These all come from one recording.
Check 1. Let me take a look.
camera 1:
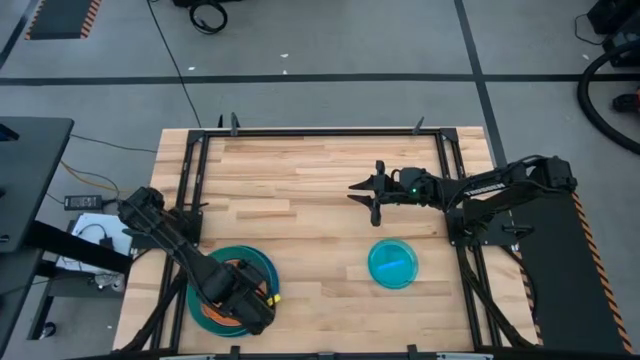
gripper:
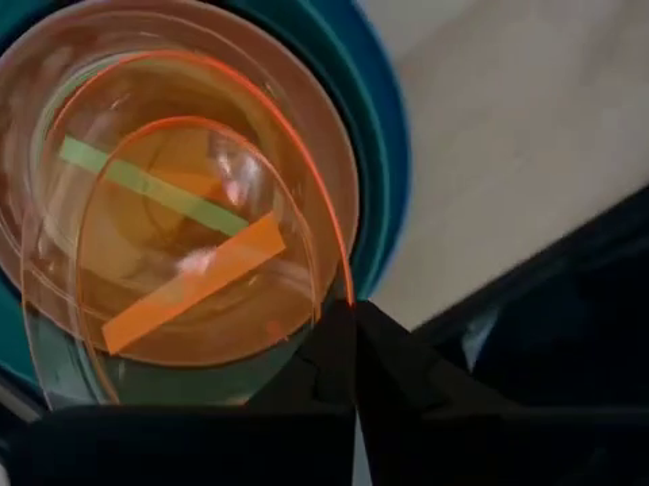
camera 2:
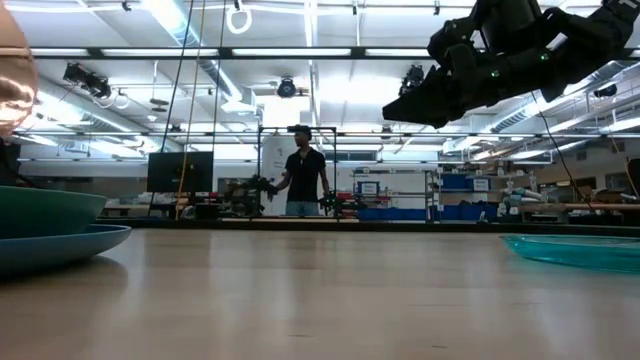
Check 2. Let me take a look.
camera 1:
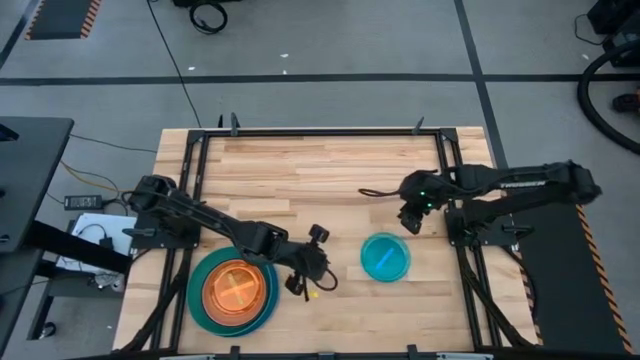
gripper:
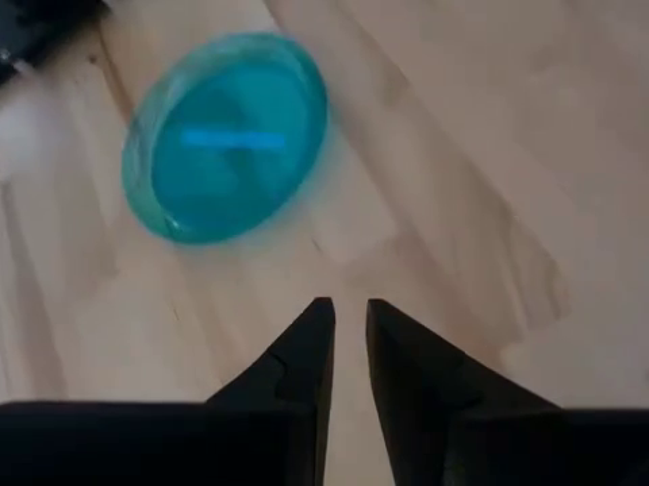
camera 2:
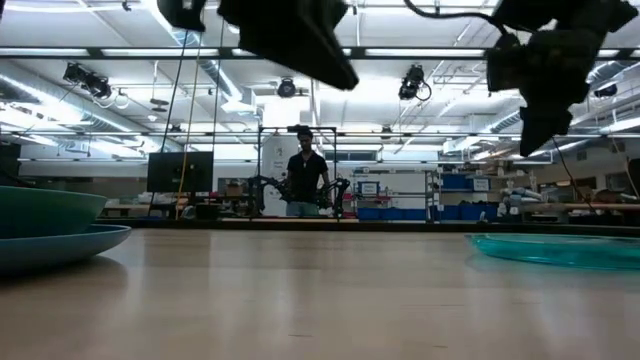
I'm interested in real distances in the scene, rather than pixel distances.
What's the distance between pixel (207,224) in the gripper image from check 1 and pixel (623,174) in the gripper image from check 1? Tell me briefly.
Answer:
25.3 cm or so.
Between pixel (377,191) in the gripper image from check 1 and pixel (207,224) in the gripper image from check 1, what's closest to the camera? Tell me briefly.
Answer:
Pixel (207,224) in the gripper image from check 1 sits closer.
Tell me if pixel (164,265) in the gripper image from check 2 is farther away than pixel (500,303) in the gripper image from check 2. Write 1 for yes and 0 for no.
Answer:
1
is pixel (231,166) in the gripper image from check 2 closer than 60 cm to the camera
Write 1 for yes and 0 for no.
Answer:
1
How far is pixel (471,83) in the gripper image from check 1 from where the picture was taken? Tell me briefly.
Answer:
The depth is 23.9 cm.
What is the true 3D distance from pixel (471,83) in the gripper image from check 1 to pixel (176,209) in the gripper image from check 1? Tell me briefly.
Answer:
That's roughly 17.1 cm.
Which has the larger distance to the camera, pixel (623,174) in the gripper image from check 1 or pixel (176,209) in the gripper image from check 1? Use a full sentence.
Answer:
Pixel (623,174) in the gripper image from check 1 lies farther out.
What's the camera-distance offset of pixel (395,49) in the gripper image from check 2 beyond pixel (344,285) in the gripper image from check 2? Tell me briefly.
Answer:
My estimate is 4.0 cm.
